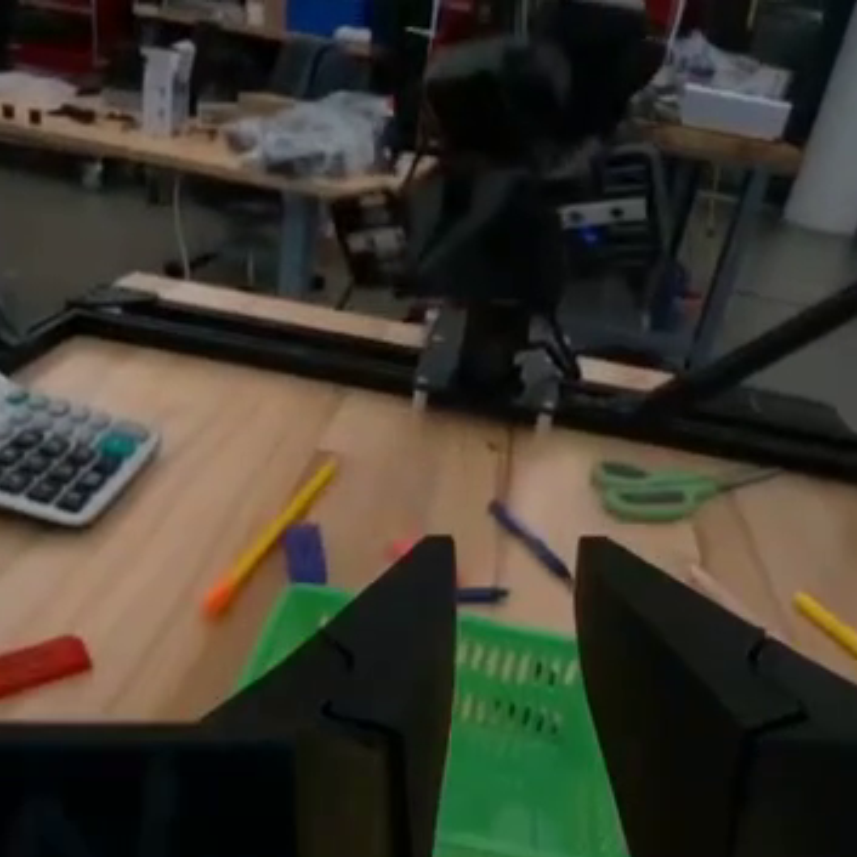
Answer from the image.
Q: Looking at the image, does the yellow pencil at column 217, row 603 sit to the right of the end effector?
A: no
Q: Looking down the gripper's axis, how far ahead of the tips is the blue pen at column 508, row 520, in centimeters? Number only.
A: 37.4
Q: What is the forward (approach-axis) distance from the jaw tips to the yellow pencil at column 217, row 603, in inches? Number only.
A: 10.1
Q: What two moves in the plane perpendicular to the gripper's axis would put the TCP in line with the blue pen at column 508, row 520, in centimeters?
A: right 2.3; down 16.9
